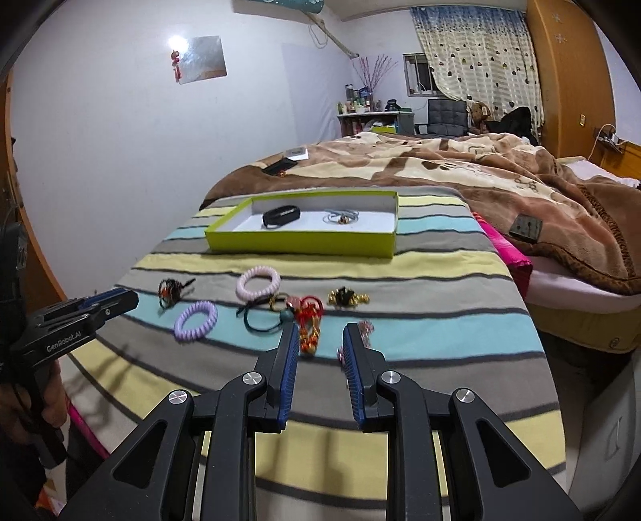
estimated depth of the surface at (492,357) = 15 centimeters
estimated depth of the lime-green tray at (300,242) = 30 centimeters
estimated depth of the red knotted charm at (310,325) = 21 centimeters
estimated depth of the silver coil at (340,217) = 37 centimeters
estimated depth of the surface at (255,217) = 46 centimeters
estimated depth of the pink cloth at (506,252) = 37 centimeters
